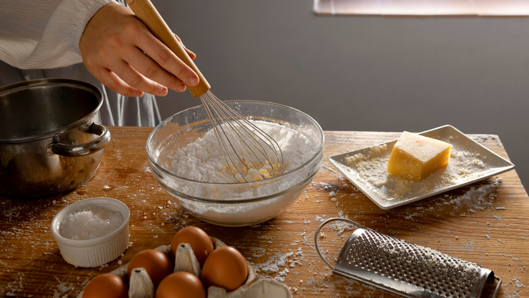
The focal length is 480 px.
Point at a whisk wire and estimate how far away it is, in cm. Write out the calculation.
Location: (242, 135)
Opposite edges: (201, 96), (275, 175)
Span in the image = √((275 − 201)² + (175 − 96)²) = 108 px
Real span ≈ 13.8 cm
Distance from the camera = focal length × real span / span in the image = 480 × 13.8 / 108 = 61.3 cm
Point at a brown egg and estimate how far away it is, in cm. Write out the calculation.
Location: (225, 269)
Opposite edges: (202, 272), (247, 267)
Span in the image = √((247 − 202)² + (272 − 267)²) = 45 px
Real span ≈ 4.2 cm
Distance from the camera = focal length × real span / span in the image = 480 × 4.2 / 45 = 44.8 cm
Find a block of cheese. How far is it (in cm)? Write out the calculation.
Location: (417, 156)
Opposite edges: (387, 163), (451, 148)
Span in the image = √((451 − 387)² + (163 − 148)²) = 66 px
Real span ≈ 8.8 cm
Distance from the camera = focal length × real span / span in the image = 480 × 8.8 / 66 = 64.0 cm
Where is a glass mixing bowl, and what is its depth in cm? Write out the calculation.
Location: (232, 194)
Opposite edges: (151, 165), (318, 169)
Span in the image = √((318 − 151)² + (169 − 165)²) = 167 px
Real span ≈ 18.4 cm
Distance from the camera = focal length × real span / span in the image = 480 × 18.4 / 167 = 52.9 cm
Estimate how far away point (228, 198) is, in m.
0.503
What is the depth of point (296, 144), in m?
0.621
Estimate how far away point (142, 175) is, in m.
0.667
